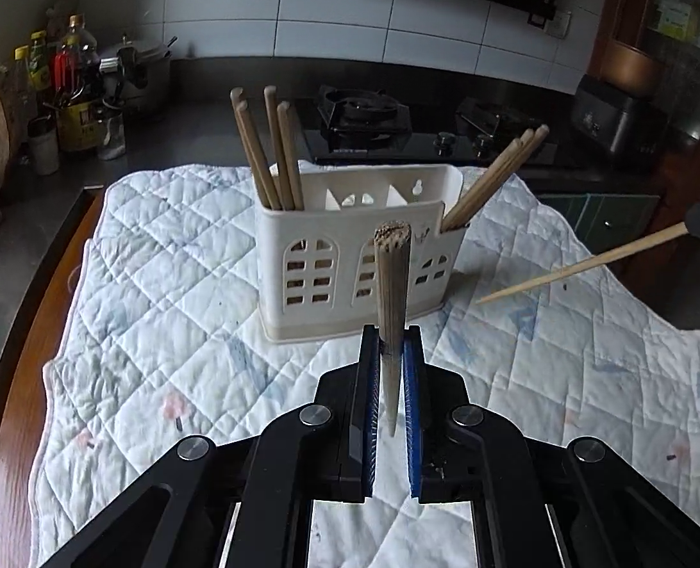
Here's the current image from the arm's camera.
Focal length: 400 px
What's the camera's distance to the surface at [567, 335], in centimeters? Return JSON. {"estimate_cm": 40.2}
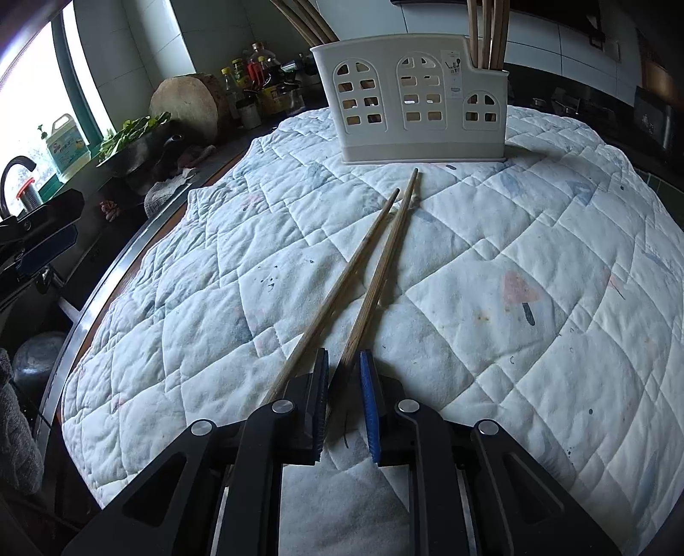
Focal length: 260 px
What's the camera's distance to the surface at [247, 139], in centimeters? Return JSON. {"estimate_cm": 60.1}
